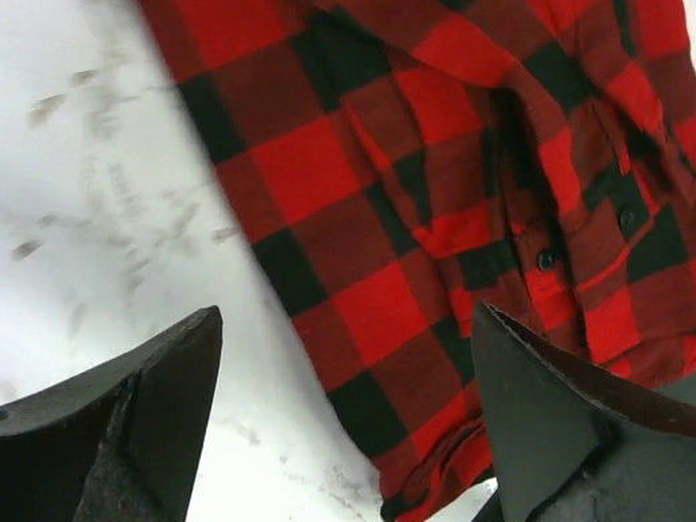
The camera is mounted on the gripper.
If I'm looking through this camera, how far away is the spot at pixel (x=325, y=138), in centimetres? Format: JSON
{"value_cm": 24.7}
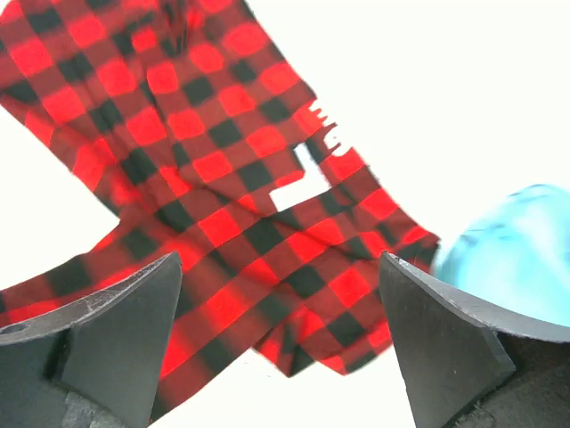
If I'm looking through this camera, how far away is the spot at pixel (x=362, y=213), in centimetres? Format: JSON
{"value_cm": 46.3}
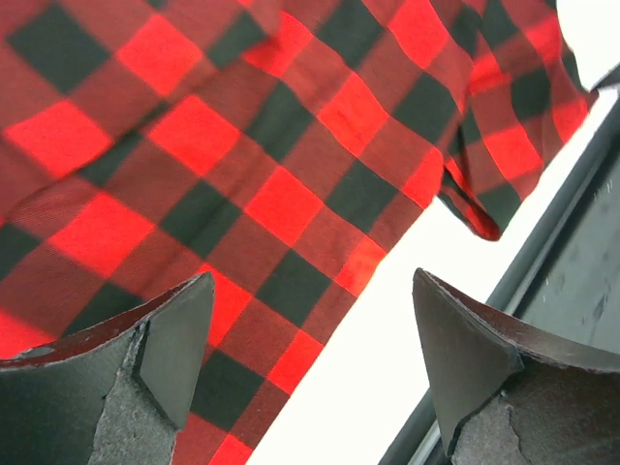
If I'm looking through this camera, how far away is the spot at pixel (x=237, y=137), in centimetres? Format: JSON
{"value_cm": 24.2}
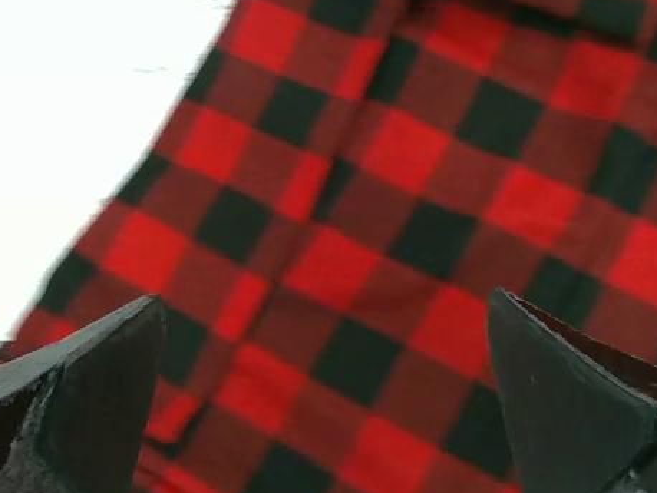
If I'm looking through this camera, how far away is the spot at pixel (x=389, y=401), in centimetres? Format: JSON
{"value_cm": 30.5}
